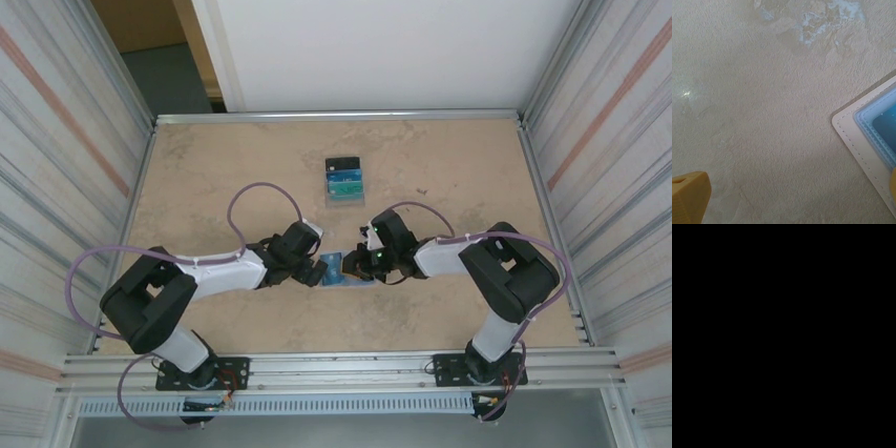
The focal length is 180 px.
Give the along-axis distance from the fingertip plane to the small bright glint near <687, 93>. I need it in centimeters. ~4.8 centimeters
In this wrist-cam shot, should you move up or down to point straight at the small bright glint near <687, 93>? up
how much to nudge the hand left or right for the small bright glint near <687, 93>
I need it in centimeters. 7.7 centimeters left
